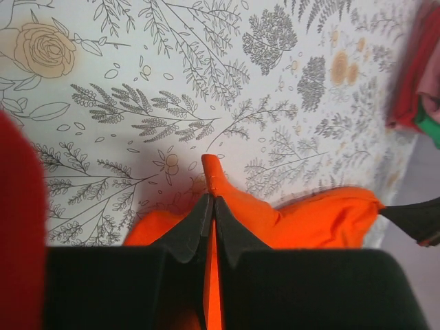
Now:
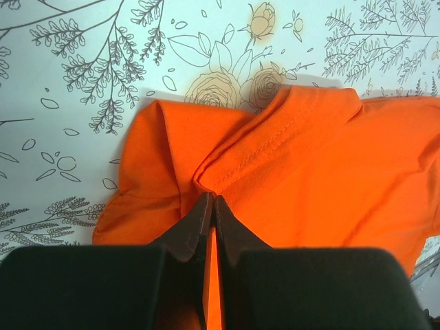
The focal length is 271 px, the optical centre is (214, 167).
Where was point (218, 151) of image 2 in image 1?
hidden
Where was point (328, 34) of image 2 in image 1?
[247, 175]
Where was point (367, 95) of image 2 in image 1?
[281, 201]
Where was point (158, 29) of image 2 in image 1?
[129, 209]
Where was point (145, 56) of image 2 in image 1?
[120, 227]
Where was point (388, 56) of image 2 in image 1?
[293, 174]
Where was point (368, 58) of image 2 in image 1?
[278, 180]
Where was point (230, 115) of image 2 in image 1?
hidden
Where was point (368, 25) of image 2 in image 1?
[275, 161]
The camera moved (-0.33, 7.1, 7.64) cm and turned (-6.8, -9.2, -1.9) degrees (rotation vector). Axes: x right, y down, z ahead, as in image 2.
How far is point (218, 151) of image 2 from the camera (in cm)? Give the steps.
In image 1: hidden, so can't triangulate
Depth by eye ≈ 15.8 cm
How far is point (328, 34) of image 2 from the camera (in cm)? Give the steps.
In image 1: (247, 175)
Lens distortion: small
Without the rotation = (247, 175) rotated by (6.8, 9.2, 1.9) degrees = (293, 144)
Parallax in y = 144 - 34 = 110 px
Pixels from centre = 144 - 167 = -23 px
Depth = (focal length · move down - pixels from centre · move ahead) / parallax = (271 · 7.1 - (-23) · 7.64) / 110 = (1924.1 - (-175.72)) / 110 = 2099.82 / 110 = 19.1 cm
